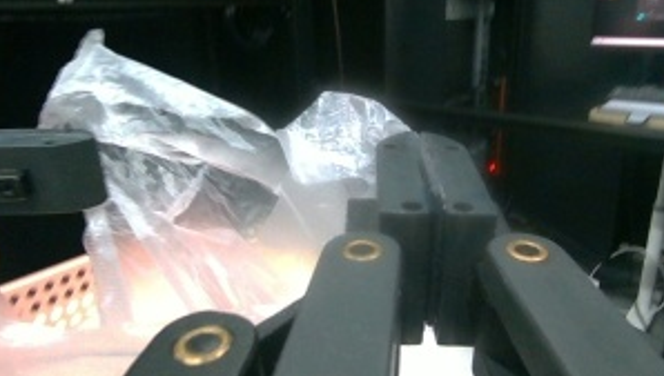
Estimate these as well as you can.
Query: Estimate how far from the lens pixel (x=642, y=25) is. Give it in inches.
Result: 50.5 inches.
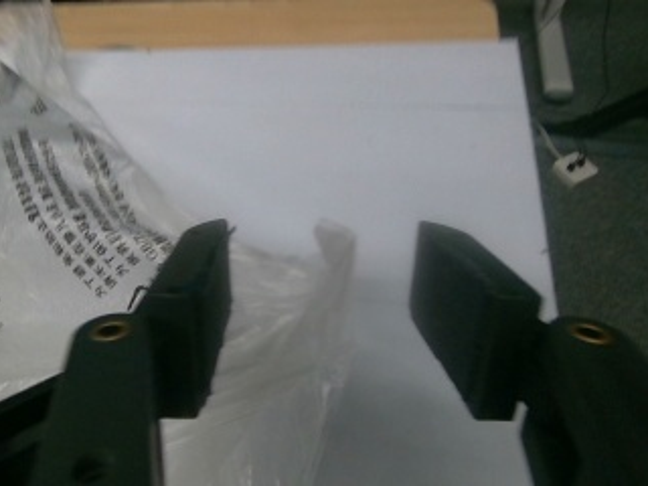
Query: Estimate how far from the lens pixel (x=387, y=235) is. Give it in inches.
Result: 6.9 inches.
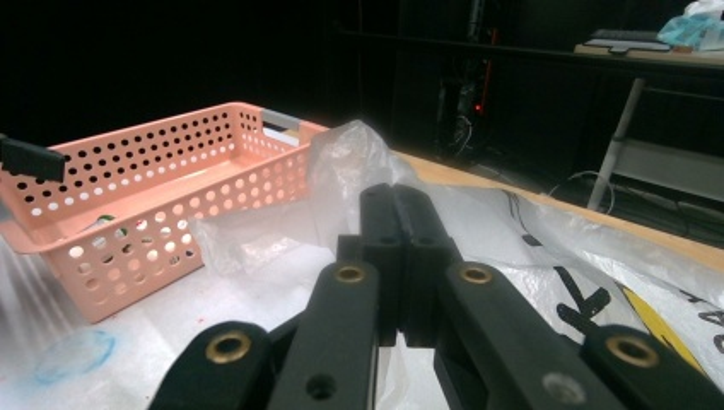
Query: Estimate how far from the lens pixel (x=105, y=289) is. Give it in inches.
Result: 11.2 inches.
